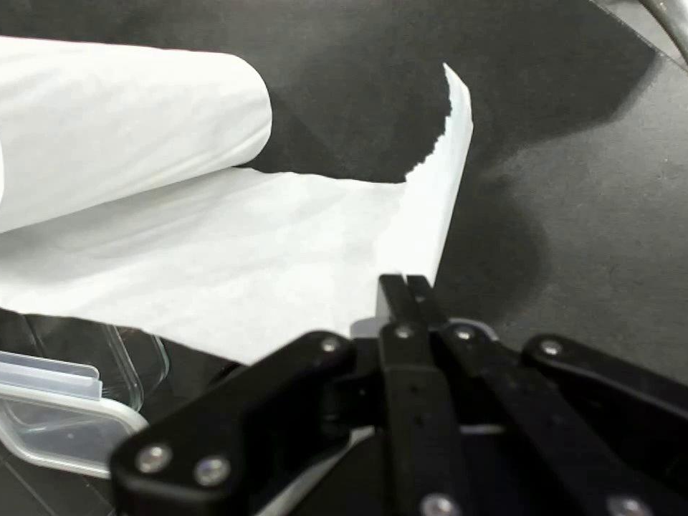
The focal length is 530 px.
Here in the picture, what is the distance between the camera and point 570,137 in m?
0.302

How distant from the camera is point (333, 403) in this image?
0.120 metres

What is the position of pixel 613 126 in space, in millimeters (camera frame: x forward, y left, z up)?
(294, -145, 71)

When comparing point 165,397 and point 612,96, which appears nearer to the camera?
point 612,96

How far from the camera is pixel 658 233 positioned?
30.3 centimetres

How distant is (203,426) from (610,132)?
0.925ft

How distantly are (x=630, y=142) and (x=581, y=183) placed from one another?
0.031 meters

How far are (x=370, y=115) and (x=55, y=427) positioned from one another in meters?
0.386

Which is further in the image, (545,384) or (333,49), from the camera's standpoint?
(333,49)

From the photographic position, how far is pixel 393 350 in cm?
12.1

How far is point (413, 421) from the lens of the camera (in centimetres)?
9.0

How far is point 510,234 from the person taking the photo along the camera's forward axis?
1.077ft

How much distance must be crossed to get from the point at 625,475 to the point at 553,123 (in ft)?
0.856

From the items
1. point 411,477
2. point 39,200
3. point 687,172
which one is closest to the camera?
point 411,477

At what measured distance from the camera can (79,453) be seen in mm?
467

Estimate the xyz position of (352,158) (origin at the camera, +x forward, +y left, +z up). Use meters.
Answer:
(0.346, -0.005, 0.066)

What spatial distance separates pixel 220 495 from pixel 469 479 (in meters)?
0.039

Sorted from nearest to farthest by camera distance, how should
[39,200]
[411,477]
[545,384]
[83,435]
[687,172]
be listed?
[411,477] < [545,384] < [39,200] < [687,172] < [83,435]

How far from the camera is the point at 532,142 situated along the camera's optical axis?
0.309 meters

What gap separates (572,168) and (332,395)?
0.244 meters

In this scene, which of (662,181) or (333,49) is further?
(333,49)

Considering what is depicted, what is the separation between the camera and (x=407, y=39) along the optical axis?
31.4cm

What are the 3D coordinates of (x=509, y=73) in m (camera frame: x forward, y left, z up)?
(0.302, -0.092, 0.104)
